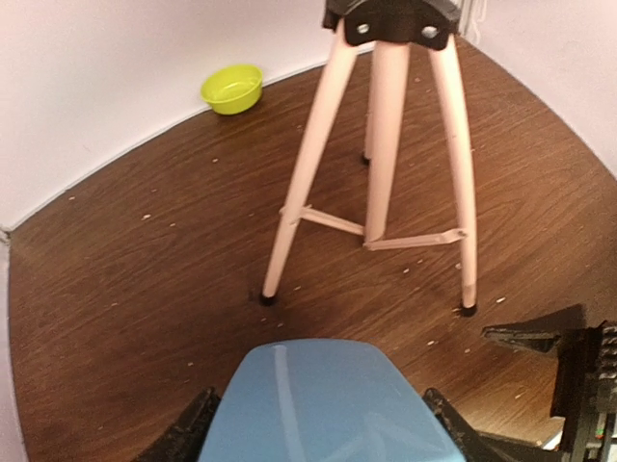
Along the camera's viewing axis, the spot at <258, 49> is 521 millimeters out.
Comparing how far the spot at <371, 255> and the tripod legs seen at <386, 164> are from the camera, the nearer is the tripod legs seen at <386, 164>.
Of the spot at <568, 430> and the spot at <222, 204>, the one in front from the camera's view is the spot at <568, 430>.
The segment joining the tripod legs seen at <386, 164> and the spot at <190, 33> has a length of 441 millimeters.
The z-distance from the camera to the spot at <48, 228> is 474 millimeters.
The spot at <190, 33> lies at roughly 438 millimeters from the camera.
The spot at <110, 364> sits 355 millimeters from the camera.
